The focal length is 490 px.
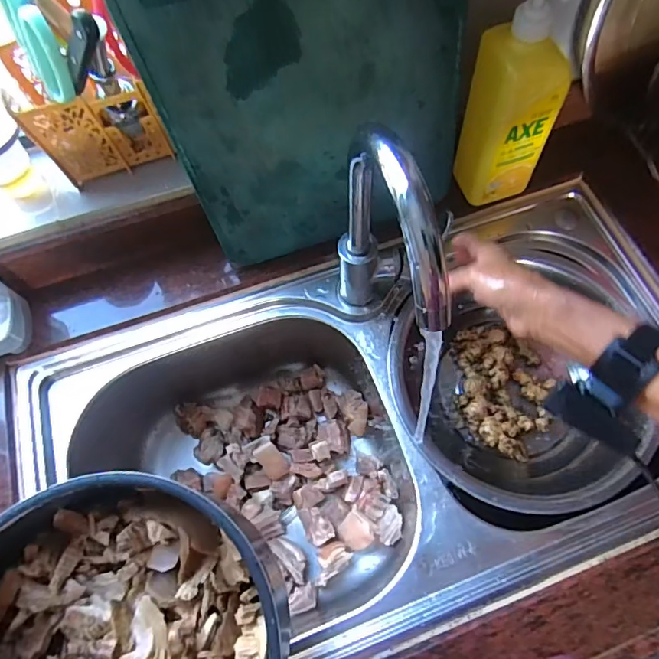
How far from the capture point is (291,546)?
0.69m

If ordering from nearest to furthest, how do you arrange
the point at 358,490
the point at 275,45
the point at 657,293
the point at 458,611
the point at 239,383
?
the point at 275,45
the point at 458,611
the point at 657,293
the point at 358,490
the point at 239,383

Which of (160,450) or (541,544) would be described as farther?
(160,450)

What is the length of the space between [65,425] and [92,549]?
0.800 feet

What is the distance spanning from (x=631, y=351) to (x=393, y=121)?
0.33 meters

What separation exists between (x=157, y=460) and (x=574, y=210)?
2.241 ft

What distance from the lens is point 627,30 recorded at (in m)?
0.54

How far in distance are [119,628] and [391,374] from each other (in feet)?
1.14

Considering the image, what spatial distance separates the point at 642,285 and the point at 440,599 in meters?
0.44

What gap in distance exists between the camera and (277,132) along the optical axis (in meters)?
0.49

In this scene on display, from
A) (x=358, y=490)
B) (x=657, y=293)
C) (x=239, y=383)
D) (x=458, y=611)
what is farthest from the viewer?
(x=239, y=383)

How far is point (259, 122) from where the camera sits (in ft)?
1.54

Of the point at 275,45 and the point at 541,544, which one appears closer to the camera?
the point at 275,45

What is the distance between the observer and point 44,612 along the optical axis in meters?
0.38

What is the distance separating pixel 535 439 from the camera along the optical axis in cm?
63.1

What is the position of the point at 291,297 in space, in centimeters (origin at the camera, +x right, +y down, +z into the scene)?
(-4.6, -4.2, 62.2)

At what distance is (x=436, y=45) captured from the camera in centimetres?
45.5

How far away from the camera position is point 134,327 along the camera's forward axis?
0.63 metres

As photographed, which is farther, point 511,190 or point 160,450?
point 160,450

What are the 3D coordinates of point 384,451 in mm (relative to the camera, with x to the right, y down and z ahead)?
(81, 172, 705)

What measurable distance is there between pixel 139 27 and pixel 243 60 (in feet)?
0.27

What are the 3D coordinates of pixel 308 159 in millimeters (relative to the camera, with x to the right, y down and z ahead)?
(-22, -183, 522)

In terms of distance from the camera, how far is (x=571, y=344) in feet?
1.18
